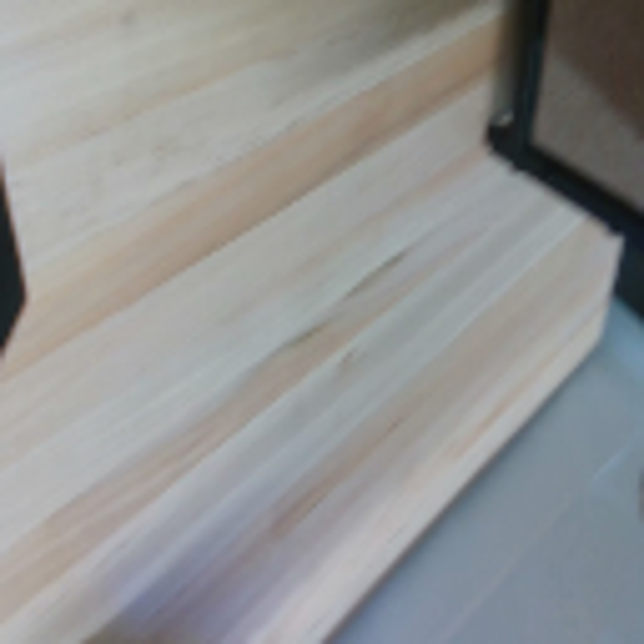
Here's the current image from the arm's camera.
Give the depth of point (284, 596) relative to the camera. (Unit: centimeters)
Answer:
53.4 centimeters.
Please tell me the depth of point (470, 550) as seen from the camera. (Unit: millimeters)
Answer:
685 millimeters.
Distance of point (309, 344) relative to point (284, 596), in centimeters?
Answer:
19.0 centimeters.
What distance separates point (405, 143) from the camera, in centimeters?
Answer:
43.8 centimeters.
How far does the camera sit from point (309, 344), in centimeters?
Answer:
44.2 centimeters.
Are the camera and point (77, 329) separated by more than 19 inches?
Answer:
Nope.
